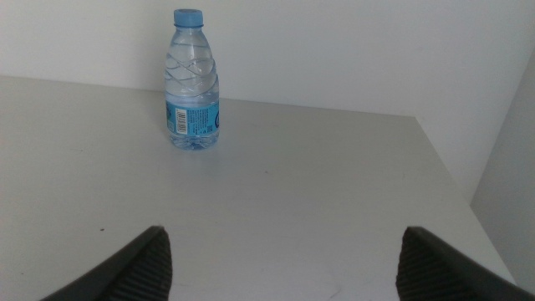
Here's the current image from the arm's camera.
The bottle at (192, 80): nearer than 18 centimetres to the end effector's fingertips? -> no
